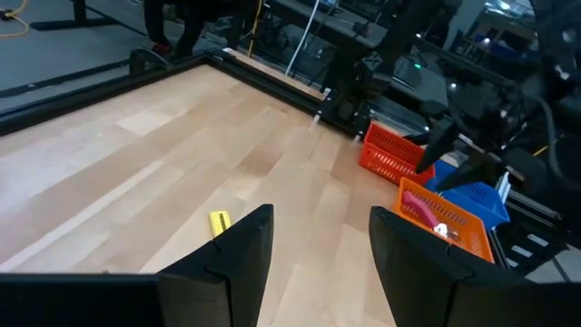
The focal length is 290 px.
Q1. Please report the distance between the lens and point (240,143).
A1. 521 mm

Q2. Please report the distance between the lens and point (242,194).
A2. 426 mm

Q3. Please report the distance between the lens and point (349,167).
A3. 596 mm

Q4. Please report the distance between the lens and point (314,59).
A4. 1111 mm

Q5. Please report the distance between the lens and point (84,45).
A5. 2330 mm

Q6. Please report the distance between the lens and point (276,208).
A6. 430 mm

